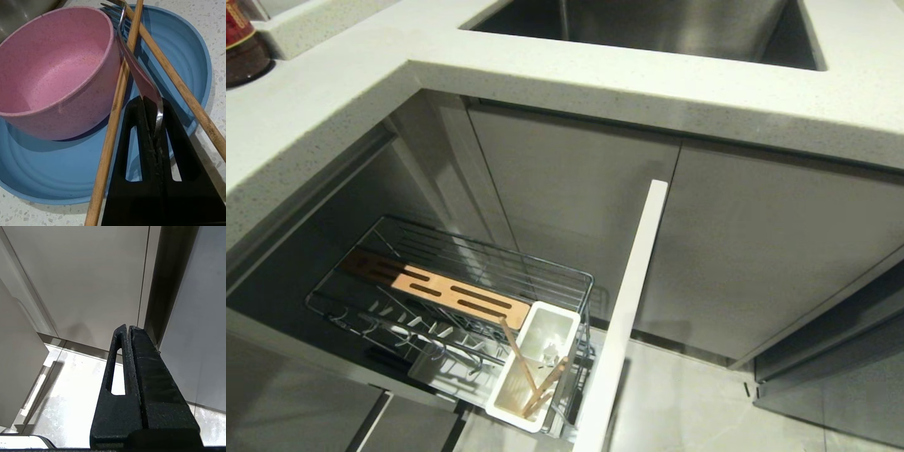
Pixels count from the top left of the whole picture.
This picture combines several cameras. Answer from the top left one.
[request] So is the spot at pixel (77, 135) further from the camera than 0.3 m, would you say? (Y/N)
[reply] N
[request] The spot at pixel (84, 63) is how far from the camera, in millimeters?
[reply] about 264 mm
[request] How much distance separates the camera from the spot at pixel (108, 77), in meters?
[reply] about 0.186 m
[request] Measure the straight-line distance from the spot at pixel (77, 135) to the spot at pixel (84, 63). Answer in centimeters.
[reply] about 8.6 cm
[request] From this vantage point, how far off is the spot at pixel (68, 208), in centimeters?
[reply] about 18.6 cm
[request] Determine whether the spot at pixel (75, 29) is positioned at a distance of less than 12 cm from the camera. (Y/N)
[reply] N
